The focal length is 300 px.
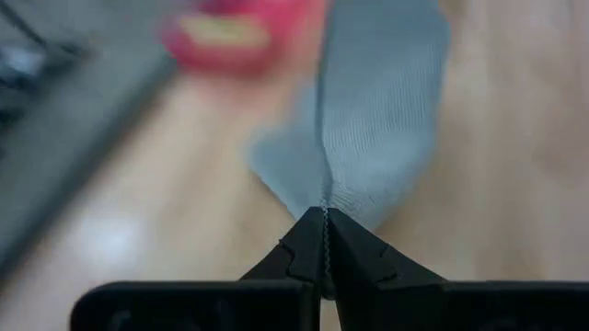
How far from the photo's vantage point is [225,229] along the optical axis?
0.305 metres

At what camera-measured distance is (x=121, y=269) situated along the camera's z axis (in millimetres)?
306

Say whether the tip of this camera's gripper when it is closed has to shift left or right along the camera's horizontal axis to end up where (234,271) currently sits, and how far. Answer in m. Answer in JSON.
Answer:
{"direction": "left", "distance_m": 0.069}

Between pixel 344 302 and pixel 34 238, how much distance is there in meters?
0.423

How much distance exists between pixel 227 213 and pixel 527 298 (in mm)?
299

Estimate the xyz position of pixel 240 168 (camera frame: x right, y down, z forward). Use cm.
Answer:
(-6.5, 0.1, 34.5)

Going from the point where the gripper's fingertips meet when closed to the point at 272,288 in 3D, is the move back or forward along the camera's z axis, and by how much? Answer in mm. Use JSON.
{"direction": "back", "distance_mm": 75}

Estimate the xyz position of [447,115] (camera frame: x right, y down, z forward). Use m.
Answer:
(0.161, -0.056, 0.317)

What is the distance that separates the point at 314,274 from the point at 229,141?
0.330 meters

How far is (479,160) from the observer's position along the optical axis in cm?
28.1

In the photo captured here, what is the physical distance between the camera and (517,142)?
28.2cm

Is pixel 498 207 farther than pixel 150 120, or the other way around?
pixel 150 120

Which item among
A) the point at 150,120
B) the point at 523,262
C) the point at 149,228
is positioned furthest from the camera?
the point at 150,120

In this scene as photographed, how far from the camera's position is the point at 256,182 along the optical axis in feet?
1.078

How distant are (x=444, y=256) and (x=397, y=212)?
2.06 inches

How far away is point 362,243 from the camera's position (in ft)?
0.247

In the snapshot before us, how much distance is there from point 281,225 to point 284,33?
0.315 m

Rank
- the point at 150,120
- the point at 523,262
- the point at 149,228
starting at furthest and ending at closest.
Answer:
the point at 150,120 > the point at 149,228 > the point at 523,262

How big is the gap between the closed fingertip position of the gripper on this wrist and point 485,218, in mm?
208

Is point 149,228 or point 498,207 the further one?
point 149,228

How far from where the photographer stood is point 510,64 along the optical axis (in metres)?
0.335

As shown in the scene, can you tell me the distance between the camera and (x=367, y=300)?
61mm

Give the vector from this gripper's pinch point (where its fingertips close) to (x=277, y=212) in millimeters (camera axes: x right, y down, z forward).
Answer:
(-30, 26, 192)

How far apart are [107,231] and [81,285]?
6.0cm

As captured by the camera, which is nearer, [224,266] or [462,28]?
[224,266]

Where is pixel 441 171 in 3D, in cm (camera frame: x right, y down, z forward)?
(13.8, 0.3, 28.4)

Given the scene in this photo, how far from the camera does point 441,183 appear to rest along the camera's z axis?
278 mm
